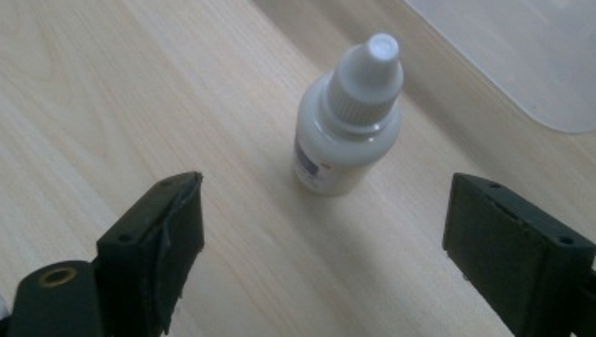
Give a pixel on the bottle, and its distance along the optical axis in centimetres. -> (349, 126), 9.4 cm
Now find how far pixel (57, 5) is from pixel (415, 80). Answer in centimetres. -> 17.4 cm
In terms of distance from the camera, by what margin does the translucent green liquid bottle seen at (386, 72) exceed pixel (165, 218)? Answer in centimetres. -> I'd need a view that shows the translucent green liquid bottle, and this one doesn't.
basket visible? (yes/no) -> No
